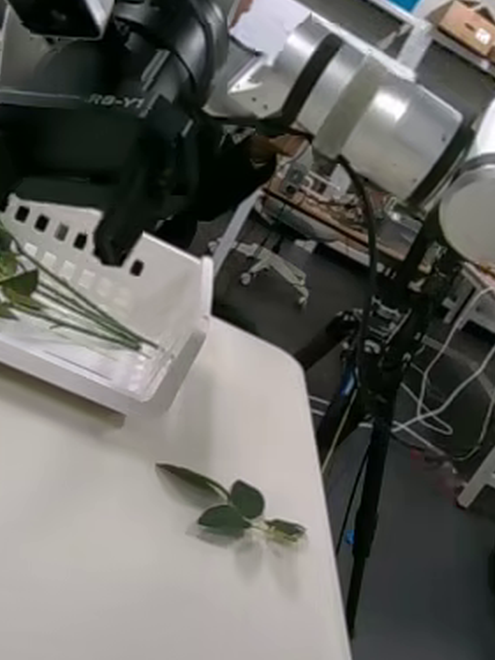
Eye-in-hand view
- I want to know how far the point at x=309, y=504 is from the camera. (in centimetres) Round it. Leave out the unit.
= 71
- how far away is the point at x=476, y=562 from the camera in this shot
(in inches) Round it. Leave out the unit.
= 94
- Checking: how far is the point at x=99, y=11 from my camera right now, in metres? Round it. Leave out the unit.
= 0.33
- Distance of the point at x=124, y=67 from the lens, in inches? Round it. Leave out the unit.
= 14
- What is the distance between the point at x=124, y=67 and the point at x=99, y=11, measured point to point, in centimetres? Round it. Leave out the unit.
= 4
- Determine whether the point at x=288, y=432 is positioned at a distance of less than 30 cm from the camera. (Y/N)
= N
